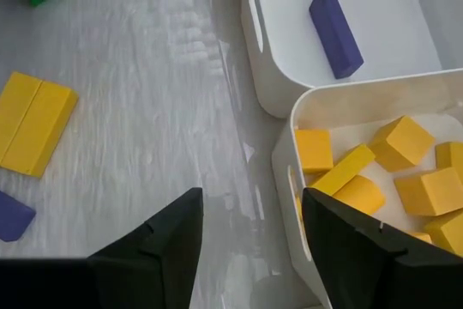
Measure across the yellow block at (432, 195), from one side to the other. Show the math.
True span: about 3.2 cm
Edges: (427, 171), (437, 215)
Span in the image = sqrt((437 - 427)^2 + (215 - 171)^2) = 45 px
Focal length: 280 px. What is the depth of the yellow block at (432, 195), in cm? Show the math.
Distance from the camera = focal length * true span / span in the image = 280 * 3.2 / 45 = 19.9 cm
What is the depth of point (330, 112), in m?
0.201
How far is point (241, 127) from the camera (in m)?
0.240
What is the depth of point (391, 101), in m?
0.201
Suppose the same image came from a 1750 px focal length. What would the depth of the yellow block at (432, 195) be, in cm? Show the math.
Distance from the camera = focal length * true span / span in the image = 1750 * 3.2 / 45 = 124.4 cm
